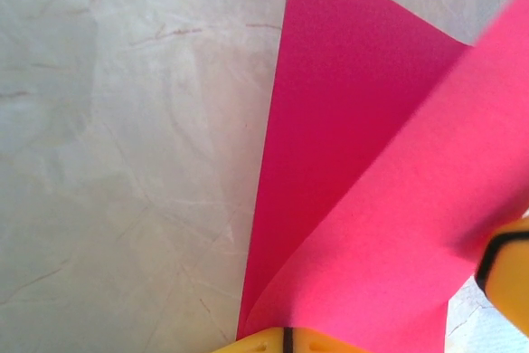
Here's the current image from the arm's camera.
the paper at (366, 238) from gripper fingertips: 1.4 in.
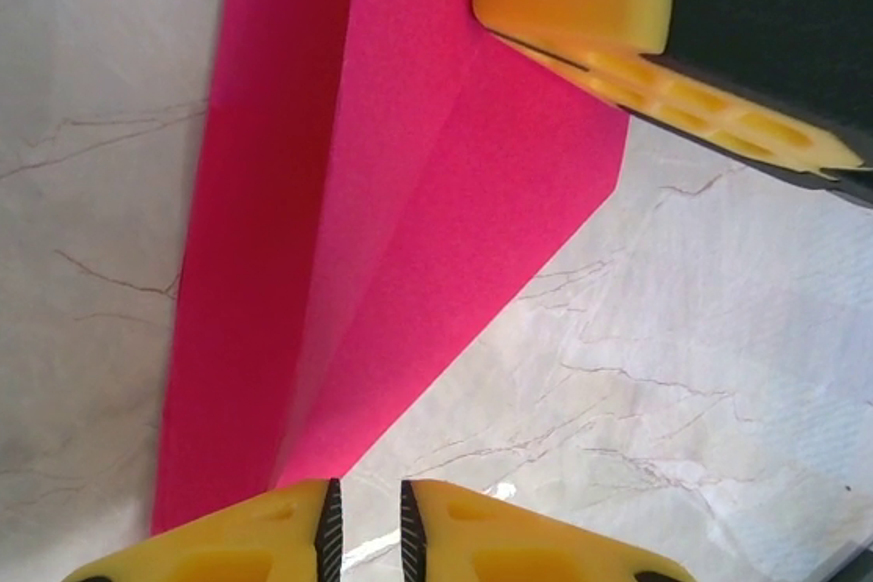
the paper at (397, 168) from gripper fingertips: 2.2 in.
